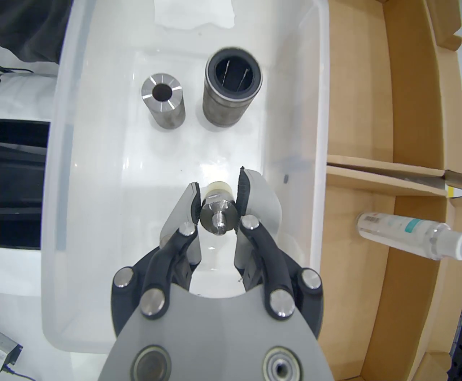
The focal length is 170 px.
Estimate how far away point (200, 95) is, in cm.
21.5
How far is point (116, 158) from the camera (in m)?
0.200
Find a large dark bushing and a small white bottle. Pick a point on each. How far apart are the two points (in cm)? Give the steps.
Large dark bushing: at (233, 74), depth ≈ 17.0 cm
Small white bottle: at (379, 229), depth ≈ 20.6 cm
Difference across the image ≈ 25.2 cm
Depth difference = 20.6 - 17.0 = 3.6 cm
Total distance = sqrt(difference across the image^2 + depth difference^2) = sqrt(25.2^2 + 3.6^2) = 25.5 cm
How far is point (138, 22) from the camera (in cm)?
16.9
